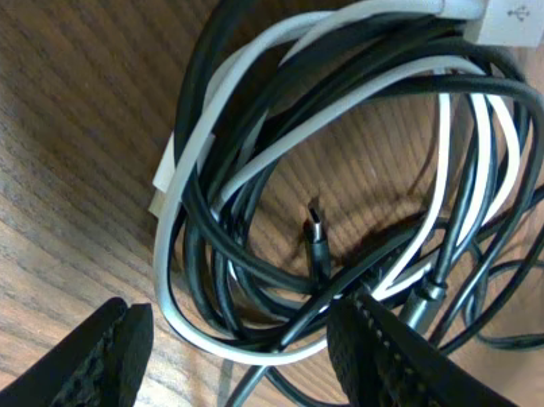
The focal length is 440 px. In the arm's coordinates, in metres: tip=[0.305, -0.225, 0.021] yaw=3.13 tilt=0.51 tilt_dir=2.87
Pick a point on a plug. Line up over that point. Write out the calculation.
Plug: pixel (525, 24)
Spot straight below the gripper: (192, 257)
Offset right in the picture ≈ 0.072 m
Offset up in the picture ≈ 0.054 m
Picture right, in the arm's axes = (cos(yaw), sin(yaw)) = (cos(3.13), sin(3.13)) = (-1.000, 0.012)
Picture up, in the arm's axes = (-sin(yaw), cos(yaw)) = (-0.012, -1.000)
Move = offset right × picture right + offset up × picture up = 0.072 × (-1.000, 0.012) + 0.054 × (-0.012, -1.000) = (-0.073, -0.053) m
Goal = tip + move = (0.305, -0.225) + (-0.073, -0.053) = (0.232, -0.278) m
Length of the move = √((-0.073)² + (-0.053)²) = 0.090 m
Lined up before moving (within 0.02 m)? 0.090 ≥ 0.02, so no
